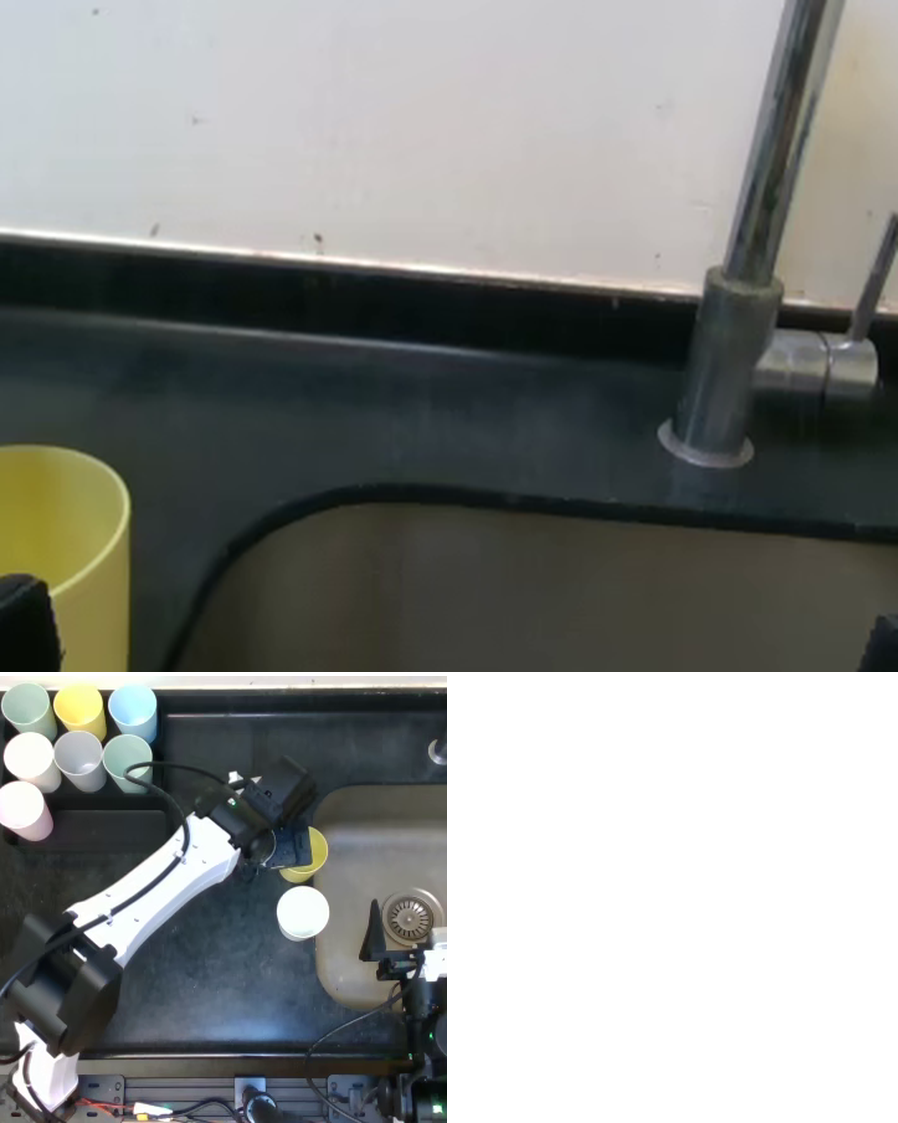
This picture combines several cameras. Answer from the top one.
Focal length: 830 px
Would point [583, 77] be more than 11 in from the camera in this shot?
Yes.
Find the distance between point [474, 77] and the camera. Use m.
Its depth is about 0.420 m.
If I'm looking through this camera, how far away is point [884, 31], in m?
0.406 m, roughly.
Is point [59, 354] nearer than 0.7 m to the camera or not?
Yes.
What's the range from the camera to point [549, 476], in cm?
Estimated at 36.7 cm.
